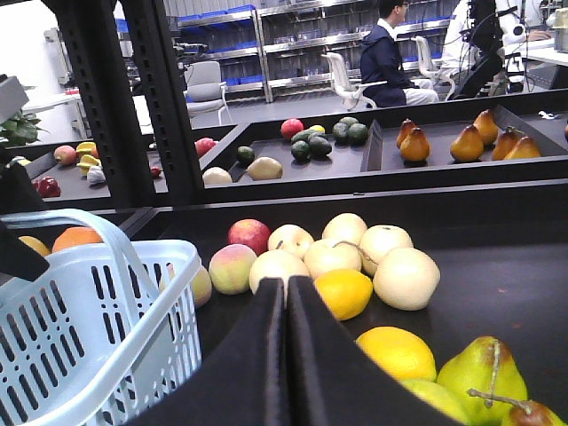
Q1. how much deeper in the frame is the spot at pixel (461,181) than the spot at pixel (358,390)
No need to be exact.
A1. Approximately 802 mm

Q2. Which one is farther, camera-wise: the basket seen at (98,303) or the spot at pixel (322,229)?
A2. The spot at pixel (322,229)

Q3. How far into the scene is the spot at pixel (101,403), counting from the camera? No need to be exact.
A3. Approximately 306 mm

Q4. Based on this photo, what's the distance between the basket seen at (98,303) and the spot at pixel (461,181)? No need to be exact.
A4. Approximately 683 mm

Q5. the camera and the spot at pixel (17,287) more than 200 mm apart? True or false?
A5. True

